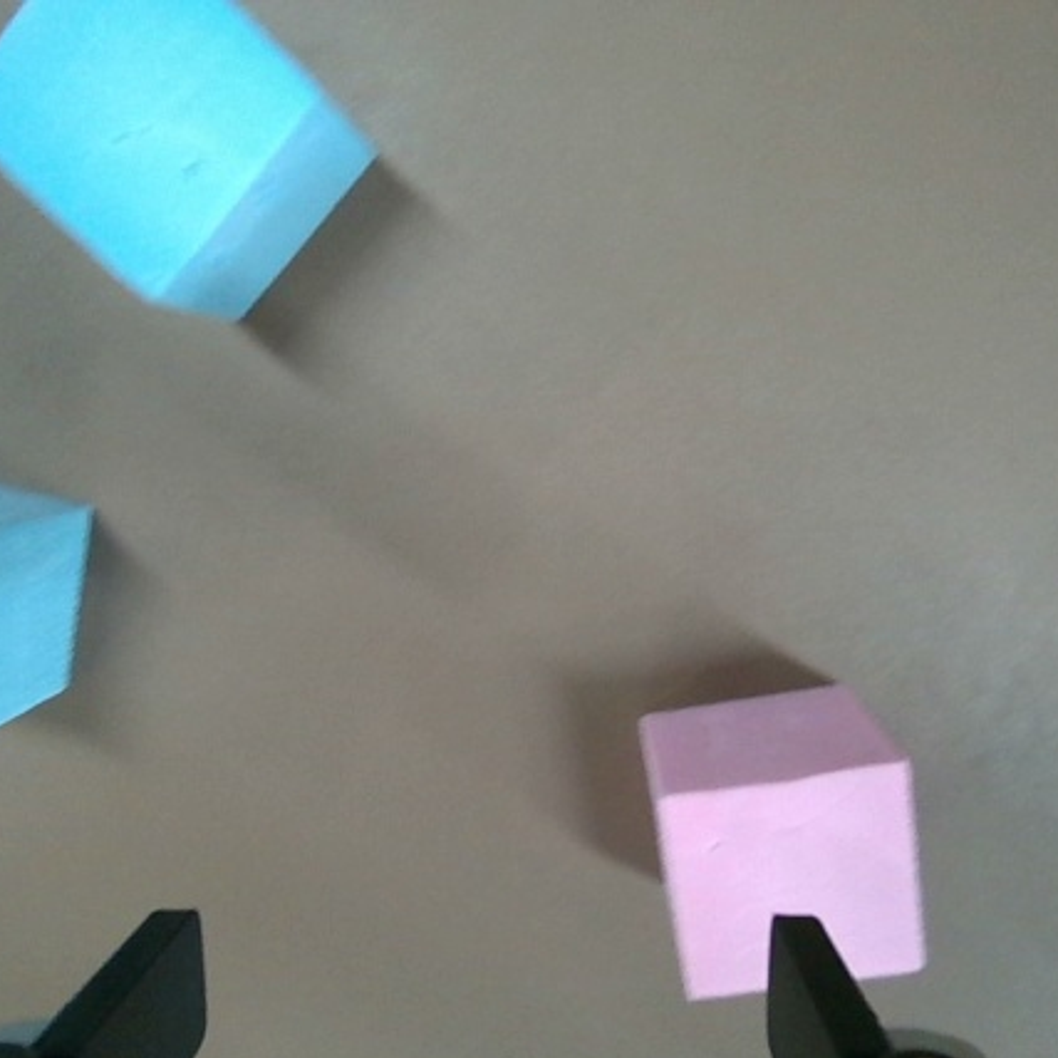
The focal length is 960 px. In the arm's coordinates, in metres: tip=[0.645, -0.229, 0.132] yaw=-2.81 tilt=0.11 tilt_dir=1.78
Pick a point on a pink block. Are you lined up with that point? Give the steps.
Pink block: at (781, 838)
Going straight down, the gripper lands at: (518, 719)
Error right in the picture ≈ 0.068 m
Error up in the picture ≈ -0.013 m
Picture right, in the arm's axes = (cos(yaw), sin(yaw)) = (cos(-2.81), sin(-2.81)) = (-0.946, -0.326)
Picture up, in the arm's axes = (-sin(yaw), cos(yaw)) = (0.326, -0.946)
Move = error right × picture right + error up × picture up = 0.068 × (-0.946, -0.326) + (-0.013) × (0.326, -0.946) = (-0.069, -0.010) m
Target = tip + move = (0.645, -0.229) + (-0.069, -0.010) = (0.576, -0.239) m
Length of the move = √((-0.069)² + (-0.010)²) = 0.070 m
Lined up (within 0.02 m)? 0.070 ≥ 0.02, so no
